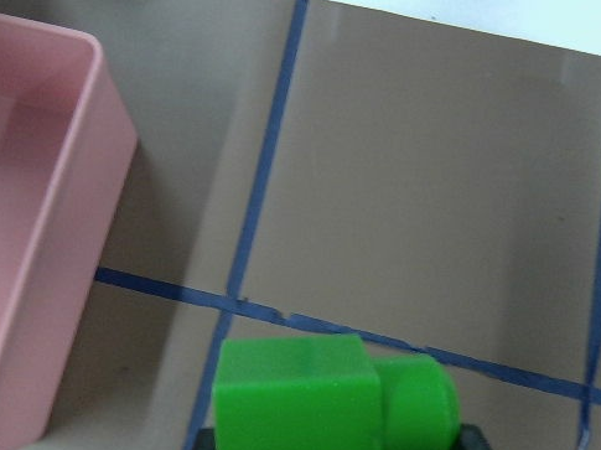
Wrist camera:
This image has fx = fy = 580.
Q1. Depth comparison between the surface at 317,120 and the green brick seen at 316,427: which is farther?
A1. the surface at 317,120

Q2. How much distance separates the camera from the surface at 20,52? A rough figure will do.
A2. 35 centimetres

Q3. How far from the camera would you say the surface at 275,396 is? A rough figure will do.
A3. 13 centimetres

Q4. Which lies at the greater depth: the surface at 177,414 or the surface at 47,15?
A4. the surface at 47,15

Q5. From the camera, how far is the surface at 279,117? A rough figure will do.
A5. 42 centimetres

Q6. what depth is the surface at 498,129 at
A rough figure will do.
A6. 41 centimetres

